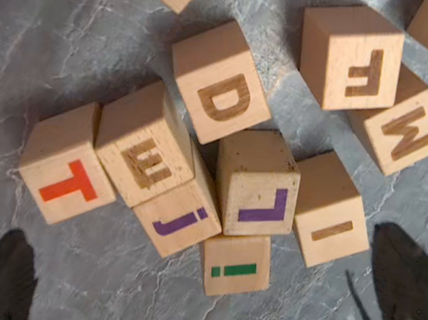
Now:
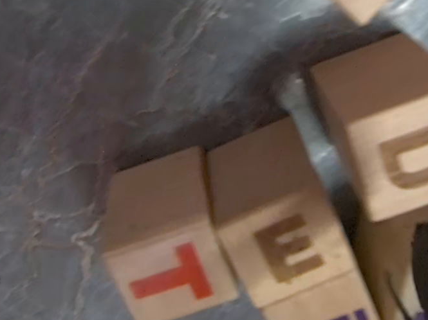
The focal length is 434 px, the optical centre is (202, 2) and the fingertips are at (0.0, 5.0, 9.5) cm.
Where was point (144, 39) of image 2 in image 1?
[53, 26]
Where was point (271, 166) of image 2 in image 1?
[138, 110]
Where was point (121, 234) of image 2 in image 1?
[33, 156]
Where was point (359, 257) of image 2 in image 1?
[211, 178]
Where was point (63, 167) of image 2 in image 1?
out of view
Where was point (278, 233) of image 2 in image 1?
[138, 152]
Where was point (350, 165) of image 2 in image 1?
[186, 108]
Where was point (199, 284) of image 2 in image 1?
[87, 190]
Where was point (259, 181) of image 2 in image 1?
[129, 120]
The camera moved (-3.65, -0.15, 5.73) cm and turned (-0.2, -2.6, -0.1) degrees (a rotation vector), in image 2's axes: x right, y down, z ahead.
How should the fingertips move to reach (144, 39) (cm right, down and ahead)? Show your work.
In image 1: (53, 26)
Lens distortion: small
Without the rotation = (53, 26) rotated by (0.2, 2.6, 0.1) degrees = (75, 24)
Parallax in x = 75 − 144 = -69 px
Pixels from centre = 75 − 202 = -127 px
Depth = (focal length × move right − pixels from centre × move ahead) ÷ parallax = (434 × (-3.65) − (-127) × 5.73) ÷ (-69) = (-1584.1 − (-727.71)) ÷ (-69) = -856.39 ÷ (-69) = 12.4 cm
Right of the camera = (x − centre x) × depth ÷ focal length = (144 − 202) × 12.4 ÷ 434 = -1.7 cm
Down from the camera = (y − centre y) × depth ÷ focal length = (39 − 2) × 12.4 ÷ 434 = 1.1 cm
Offset = (right, down, depth) − fingertips = (-1.7, 1.1, 12.4) − (0.0, 5.0, 9.5) = (-1.7, -3.9, 2.9) cm
If I closed now, would that point be between the fingertips? no
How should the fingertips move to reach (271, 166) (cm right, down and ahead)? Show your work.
In image 1: (138, 110)
Lens distortion: small
Without the rotation = (138, 110) rotated by (0.2, 2.6, 0.1) degrees = (158, 108)
Parallax in x = 158 − 271 = -113 px
Pixels from centre = 158 − 202 = -44 px
Depth = (focal length × move right − pixels from centre × move ahead) ÷ parallax = (434 × (-3.65) − (-44) × 5.73) ÷ (-113) = (-1584.1 − (-252.12)) ÷ (-113) = -1331.98 ÷ (-113) = 11.8 cm
Right of the camera ≈ 1.9 cm
Down from the camera ≈ 4.2 cm
Offset = (right, down, depth) − fingertips = (1.9, 4.2, 11.8) − (0.0, 5.0, 9.5) = (1.9, -0.8, 2.3) cm
If I closed now, would that point be between the fingertips? no
